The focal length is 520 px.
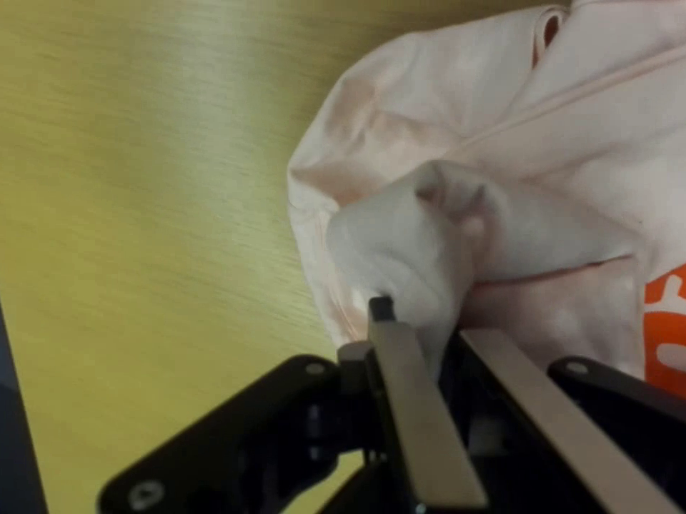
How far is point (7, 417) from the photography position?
2094 mm

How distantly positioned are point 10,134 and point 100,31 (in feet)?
0.360

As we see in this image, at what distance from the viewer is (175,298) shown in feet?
1.091

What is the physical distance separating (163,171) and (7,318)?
0.743 feet

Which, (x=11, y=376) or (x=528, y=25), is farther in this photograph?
(x=11, y=376)

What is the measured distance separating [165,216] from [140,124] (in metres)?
0.055

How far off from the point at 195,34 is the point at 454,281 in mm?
198

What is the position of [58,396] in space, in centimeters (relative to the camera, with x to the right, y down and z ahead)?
(-23.7, 11.7, 42.6)

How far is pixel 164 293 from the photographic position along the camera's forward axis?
0.334 m

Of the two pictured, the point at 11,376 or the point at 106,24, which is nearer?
the point at 106,24

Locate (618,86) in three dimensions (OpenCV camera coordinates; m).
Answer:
(0.083, -0.052, 0.163)

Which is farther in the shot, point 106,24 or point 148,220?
point 148,220

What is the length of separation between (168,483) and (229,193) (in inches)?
8.71

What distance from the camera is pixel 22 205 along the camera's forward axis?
0.354 m

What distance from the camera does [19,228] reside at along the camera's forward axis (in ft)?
1.190

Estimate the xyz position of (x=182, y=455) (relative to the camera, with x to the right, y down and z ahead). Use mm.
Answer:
(-27, 33, 86)

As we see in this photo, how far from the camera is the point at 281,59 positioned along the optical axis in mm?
247

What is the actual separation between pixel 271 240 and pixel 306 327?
0.054m

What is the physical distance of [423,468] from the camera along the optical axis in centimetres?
7.8

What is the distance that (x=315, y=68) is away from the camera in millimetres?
243

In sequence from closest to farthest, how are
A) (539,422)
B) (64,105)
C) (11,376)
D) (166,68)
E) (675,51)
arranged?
(539,422)
(675,51)
(166,68)
(64,105)
(11,376)

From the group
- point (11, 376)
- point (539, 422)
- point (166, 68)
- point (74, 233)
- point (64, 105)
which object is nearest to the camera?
point (539, 422)

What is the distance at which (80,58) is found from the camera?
0.945 ft
